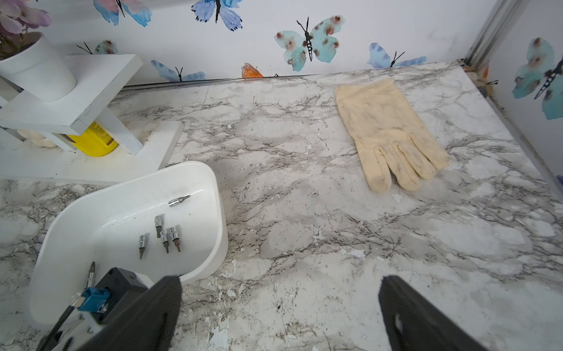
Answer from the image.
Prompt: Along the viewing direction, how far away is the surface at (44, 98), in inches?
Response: 10.7

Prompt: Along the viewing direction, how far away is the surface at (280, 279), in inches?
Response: 11.5

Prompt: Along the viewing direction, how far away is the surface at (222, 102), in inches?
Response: 19.5

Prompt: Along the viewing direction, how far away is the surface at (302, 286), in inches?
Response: 11.2

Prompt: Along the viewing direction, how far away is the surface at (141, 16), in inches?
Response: 18.0

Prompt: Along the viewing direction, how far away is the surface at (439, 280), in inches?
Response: 10.9

